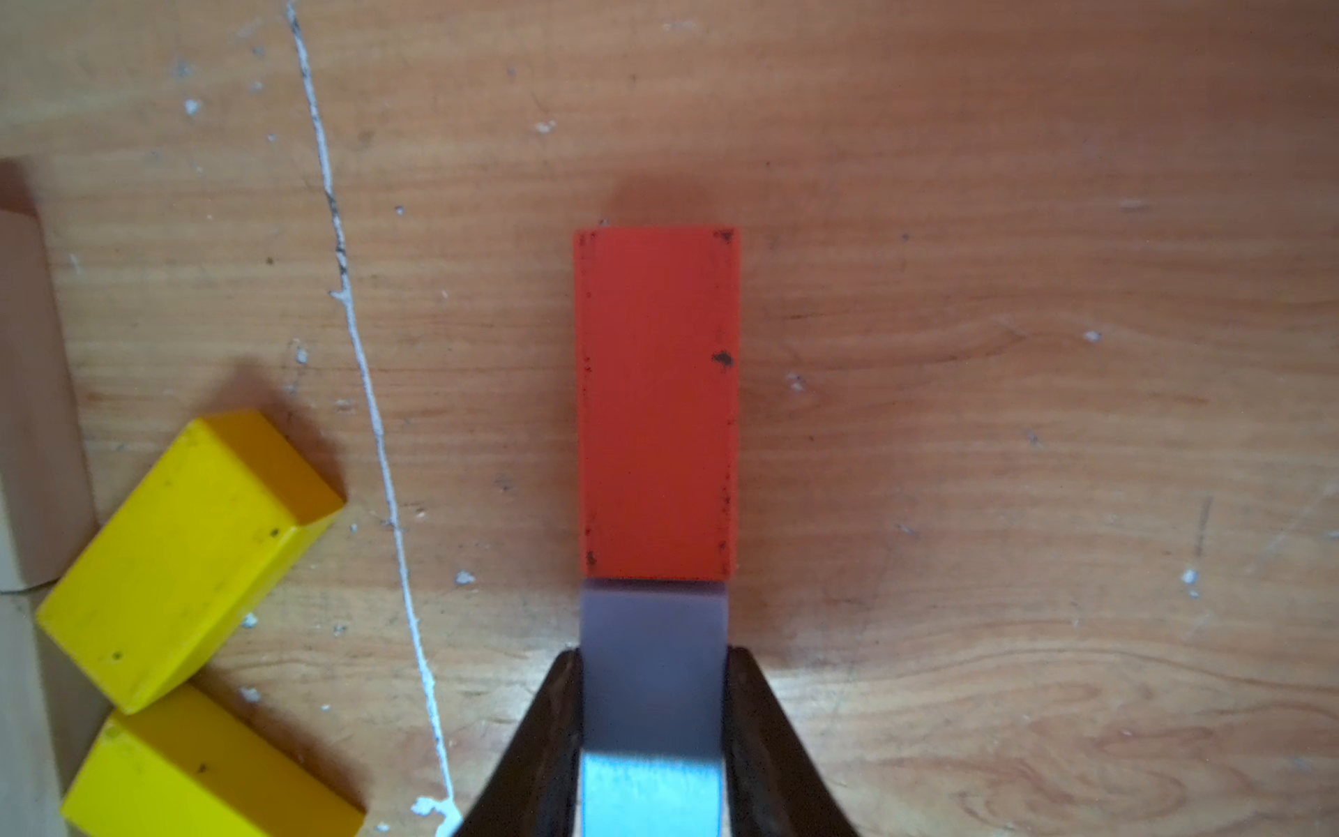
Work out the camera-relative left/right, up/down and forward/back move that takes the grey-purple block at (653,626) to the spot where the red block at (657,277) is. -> 1 millimetre right; 58 millimetres up; 3 millimetres back
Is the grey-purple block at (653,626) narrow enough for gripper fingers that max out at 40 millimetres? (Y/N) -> Y
